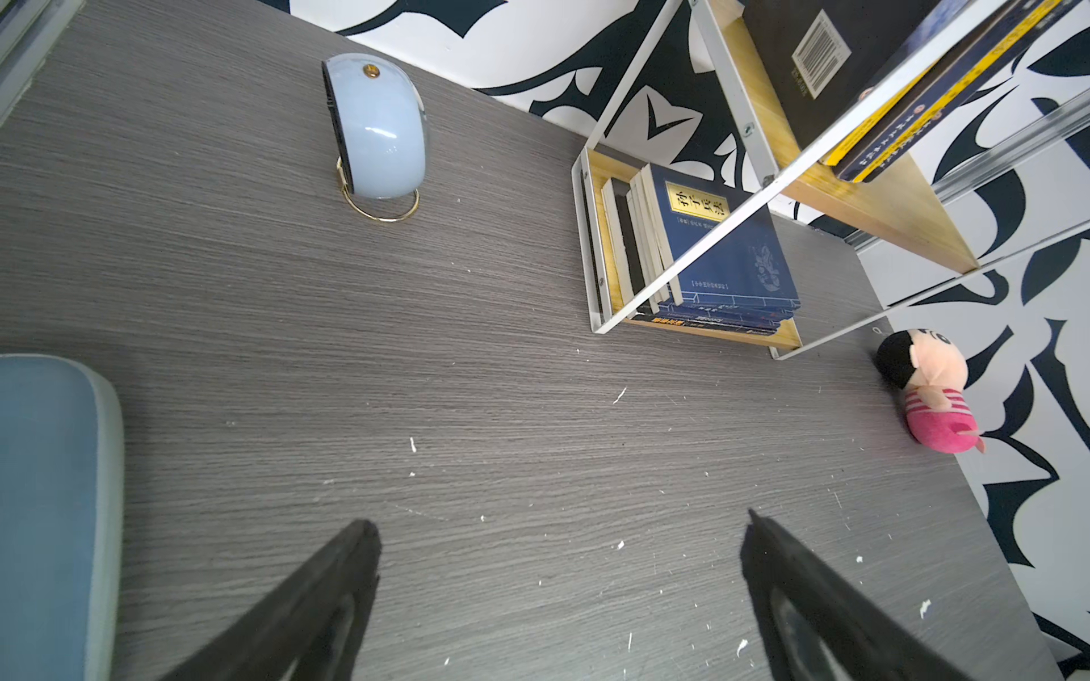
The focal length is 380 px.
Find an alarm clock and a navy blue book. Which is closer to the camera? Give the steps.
Alarm clock: pixel (372, 97), depth: about 24.1 cm
Navy blue book: pixel (740, 275), depth: about 37.4 cm
Comparison: 24.1 < 37.4
Answer: alarm clock
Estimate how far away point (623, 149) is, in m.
0.57
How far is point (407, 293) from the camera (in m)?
0.30
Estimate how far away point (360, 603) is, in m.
0.08
